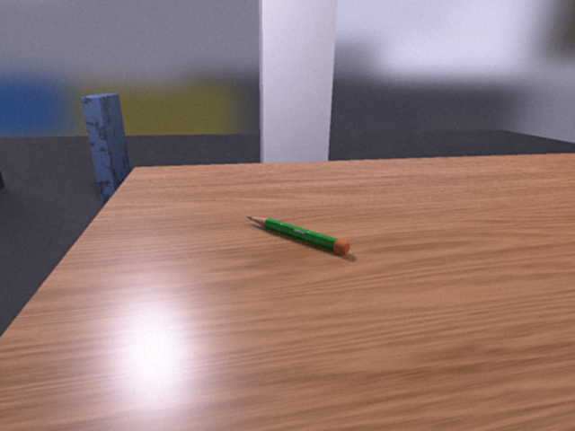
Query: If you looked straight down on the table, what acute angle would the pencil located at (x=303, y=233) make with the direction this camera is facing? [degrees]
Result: 54
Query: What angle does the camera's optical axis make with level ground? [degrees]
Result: 22
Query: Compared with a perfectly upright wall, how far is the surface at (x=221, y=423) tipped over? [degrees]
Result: 90
